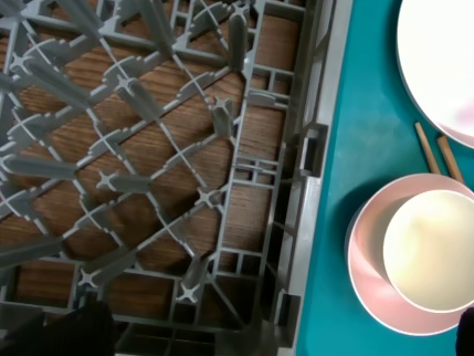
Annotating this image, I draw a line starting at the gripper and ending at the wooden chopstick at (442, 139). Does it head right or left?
right

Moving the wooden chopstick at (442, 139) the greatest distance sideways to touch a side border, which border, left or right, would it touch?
left

